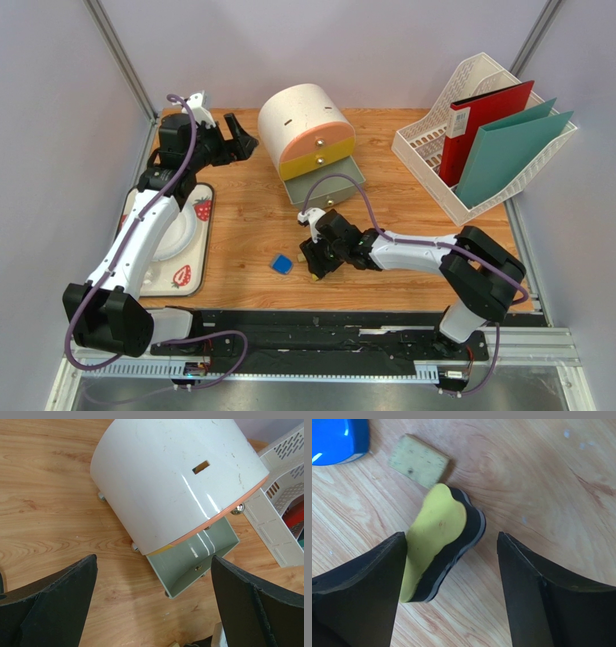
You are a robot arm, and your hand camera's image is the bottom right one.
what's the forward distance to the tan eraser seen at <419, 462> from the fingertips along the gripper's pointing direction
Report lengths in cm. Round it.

3

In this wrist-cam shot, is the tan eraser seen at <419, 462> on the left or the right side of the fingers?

left

